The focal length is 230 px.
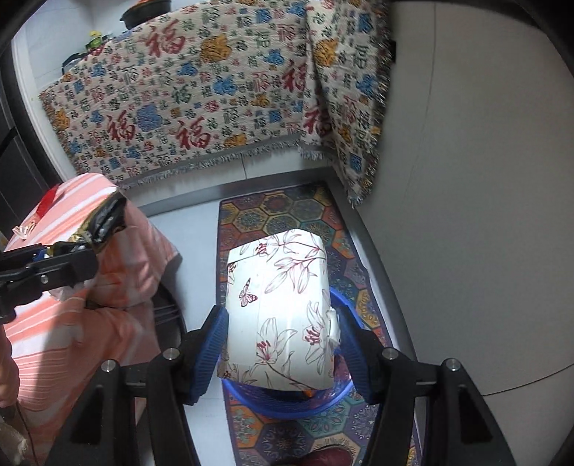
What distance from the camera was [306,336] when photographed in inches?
3.68

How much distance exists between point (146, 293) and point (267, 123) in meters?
0.616

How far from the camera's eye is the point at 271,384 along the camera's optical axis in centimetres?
8.4

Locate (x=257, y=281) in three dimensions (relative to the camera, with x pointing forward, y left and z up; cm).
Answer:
(11.5, 1.5, -2.5)

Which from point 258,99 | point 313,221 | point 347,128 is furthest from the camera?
point 313,221

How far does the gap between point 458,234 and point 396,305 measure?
1.137ft

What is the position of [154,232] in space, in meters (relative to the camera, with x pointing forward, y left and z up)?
(0.562, 0.371, 0.006)

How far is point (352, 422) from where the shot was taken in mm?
393

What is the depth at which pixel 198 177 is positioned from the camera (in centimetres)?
81.3

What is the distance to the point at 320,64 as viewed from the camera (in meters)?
0.452

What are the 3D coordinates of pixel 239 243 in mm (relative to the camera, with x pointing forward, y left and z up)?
(782, 167, -35)

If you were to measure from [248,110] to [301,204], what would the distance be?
0.406 metres

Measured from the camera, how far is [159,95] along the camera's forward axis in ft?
1.712

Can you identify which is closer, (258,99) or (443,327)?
(443,327)

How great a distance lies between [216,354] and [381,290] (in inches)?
24.36

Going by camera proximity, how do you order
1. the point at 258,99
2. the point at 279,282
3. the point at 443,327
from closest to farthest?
the point at 279,282, the point at 443,327, the point at 258,99

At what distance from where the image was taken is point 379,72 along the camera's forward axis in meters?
0.337

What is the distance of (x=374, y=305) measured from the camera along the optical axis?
59.6 cm

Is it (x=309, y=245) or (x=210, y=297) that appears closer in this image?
(x=309, y=245)

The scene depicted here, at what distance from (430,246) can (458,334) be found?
166 mm

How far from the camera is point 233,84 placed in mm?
567

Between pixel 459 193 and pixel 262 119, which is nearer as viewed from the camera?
pixel 459 193

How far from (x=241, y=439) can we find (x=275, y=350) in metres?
0.552
